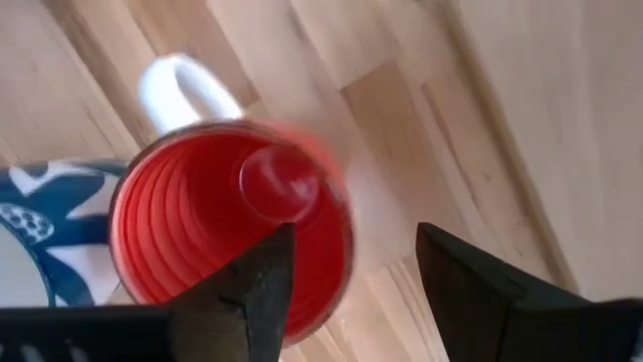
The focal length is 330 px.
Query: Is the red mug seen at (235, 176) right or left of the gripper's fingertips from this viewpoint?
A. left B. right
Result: A
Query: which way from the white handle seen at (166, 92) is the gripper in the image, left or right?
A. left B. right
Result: B
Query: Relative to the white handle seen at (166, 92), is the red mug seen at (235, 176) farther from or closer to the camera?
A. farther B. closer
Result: A
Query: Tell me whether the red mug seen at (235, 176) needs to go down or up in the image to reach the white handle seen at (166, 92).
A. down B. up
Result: B
